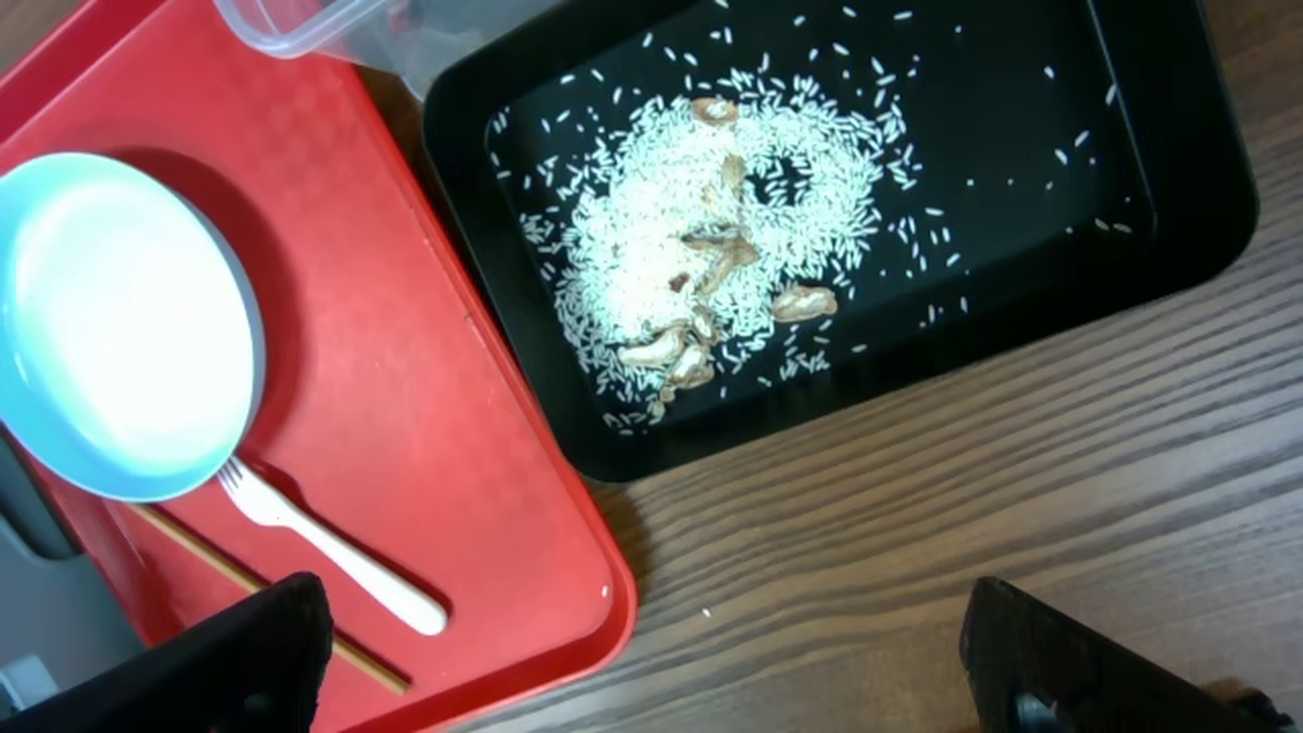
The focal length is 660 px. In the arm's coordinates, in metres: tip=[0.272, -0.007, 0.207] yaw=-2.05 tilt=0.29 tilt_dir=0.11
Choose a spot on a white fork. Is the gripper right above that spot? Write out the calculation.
White fork: pixel (255, 497)
Going straight down, the gripper lands at: (725, 356)
Gap right in the image ≈ -0.255 m
Gap up in the image ≈ -0.088 m
Image right, in the arm's axes = (cos(yaw), sin(yaw)) = (cos(-2.05), sin(-2.05)) = (-0.461, -0.887)
Image up, in the arm's axes = (-sin(yaw), cos(yaw)) = (0.887, -0.461)
Move = gap right × image right + gap up × image up = -0.255 × (-0.461, -0.887) + (-0.088) × (0.887, -0.461) = (0.039, 0.267) m
Target = tip + move = (0.272, -0.007) + (0.039, 0.267) = (0.311, 0.260) m
Length of the move = √(0.039² + 0.267²) = 0.270 m
Lined up (within 0.02 m)? 0.270 ≥ 0.02, so no
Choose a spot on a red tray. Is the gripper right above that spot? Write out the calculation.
Red tray: pixel (400, 430)
Going straight down, the gripper lands at: (725, 356)
Gap right in the image ≈ -0.168 m
Gap up in the image ≈ -0.046 m
Image right, in the arm's axes = (cos(yaw), sin(yaw)) = (cos(-2.05), sin(-2.05)) = (-0.461, -0.887)
Image up, in the arm's axes = (-sin(yaw), cos(yaw)) = (0.887, -0.461)
Move = gap right × image right + gap up × image up = -0.168 × (-0.461, -0.887) + (-0.046) × (0.887, -0.461) = (0.037, 0.170) m
Target = tip + move = (0.272, -0.007) + (0.037, 0.170) = (0.309, 0.163) m
Length of the move = √(0.037² + 0.170²) = 0.174 m
Lined up (within 0.02 m)? 0.174 ≥ 0.02, so no
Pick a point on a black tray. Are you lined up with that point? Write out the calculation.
Black tray: pixel (1047, 277)
Going straight down, the gripper lands at: (725, 356)
Gap right in the image ≈ 0.133 m
Gap up in the image ≈ 0.039 m
Image right, in the arm's axes = (cos(yaw), sin(yaw)) = (cos(-2.05), sin(-2.05)) = (-0.461, -0.887)
Image up, in the arm's axes = (-sin(yaw), cos(yaw)) = (0.887, -0.461)
Move = gap right × image right + gap up × image up = 0.133 × (-0.461, -0.887) + 0.039 × (0.887, -0.461) = (-0.027, -0.136) m
Target = tip + move = (0.272, -0.007) + (-0.027, -0.136) = (0.245, -0.143) m
Length of the move = √((-0.027)² + (-0.136)²) = 0.139 m
Lined up (within 0.02 m)? 0.139 ≥ 0.02, so no
